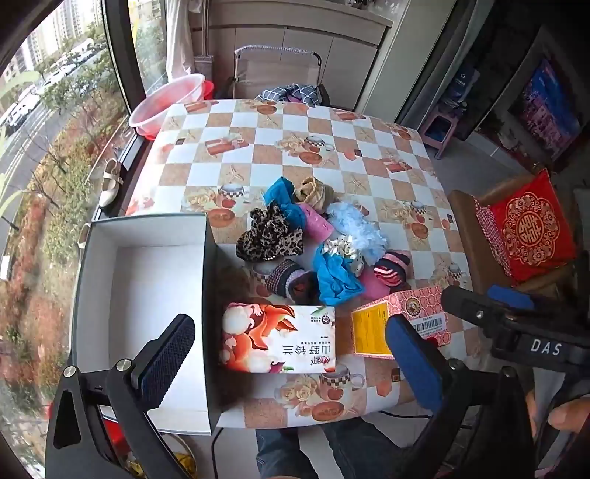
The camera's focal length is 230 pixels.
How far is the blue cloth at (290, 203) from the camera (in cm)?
37.0
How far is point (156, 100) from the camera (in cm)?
81.1
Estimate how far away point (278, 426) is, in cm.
27.4
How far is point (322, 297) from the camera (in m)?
0.318
